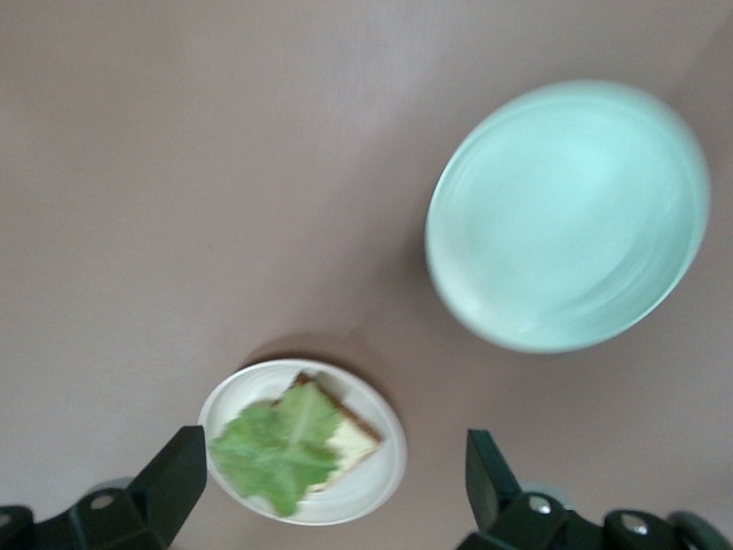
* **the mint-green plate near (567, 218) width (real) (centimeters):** 22
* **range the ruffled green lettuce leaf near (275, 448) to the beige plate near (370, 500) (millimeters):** 110
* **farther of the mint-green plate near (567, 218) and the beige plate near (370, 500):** beige plate
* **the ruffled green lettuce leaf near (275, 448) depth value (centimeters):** 43
